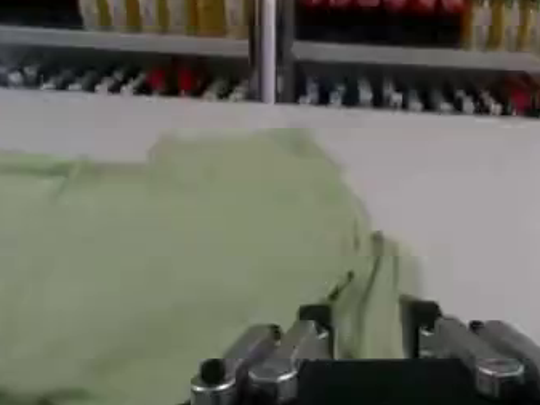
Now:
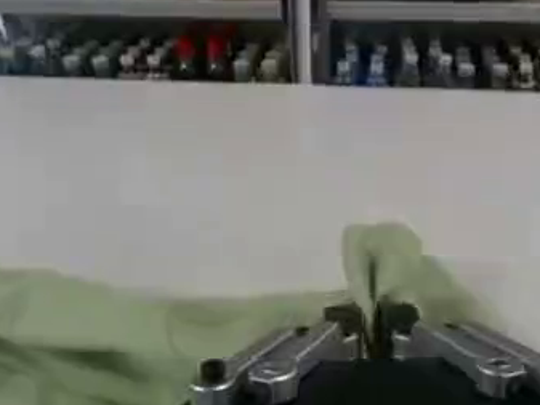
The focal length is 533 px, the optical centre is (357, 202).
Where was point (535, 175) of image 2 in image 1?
[452, 173]
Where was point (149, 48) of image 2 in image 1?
[123, 80]
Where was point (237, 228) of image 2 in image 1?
[216, 201]
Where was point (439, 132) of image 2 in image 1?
[380, 141]
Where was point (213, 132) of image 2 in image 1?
[194, 136]
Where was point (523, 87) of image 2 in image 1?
hidden
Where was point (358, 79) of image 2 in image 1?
hidden
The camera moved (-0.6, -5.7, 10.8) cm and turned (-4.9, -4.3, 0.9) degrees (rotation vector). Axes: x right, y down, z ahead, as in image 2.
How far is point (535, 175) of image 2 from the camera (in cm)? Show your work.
In image 1: (452, 173)
Lens distortion: small
Corrected for the turn = (452, 173) rotated by (4.9, 4.3, -0.9) degrees = (494, 124)
Shift in y = 124 - 175 = -51 px
Pixels from centre = 124 - 202 = -78 px
Depth = (focal length × move down - pixels from centre × move ahead) / shift = (533 × (-5.7) - (-78) × 10.8) / (-51) = (-3038.1 - (-842.4)) / (-51) = -2195.7 / (-51) = 43.1 cm
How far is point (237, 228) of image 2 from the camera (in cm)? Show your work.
In image 1: (216, 201)
Lens distortion: small
Corrected for the turn = (216, 201) rotated by (4.9, 4.3, -0.9) degrees = (257, 158)
Shift in y = 158 - 228 = -70 px
Pixels from centre = 158 - 202 = -44 px
Depth = (focal length × move down - pixels from centre × move ahead) / shift = (533 × (-5.7) - (-44) × 10.8) / (-70) = (-3038.1 - (-475.2)) / (-70) = -2562.9 / (-70) = 36.6 cm
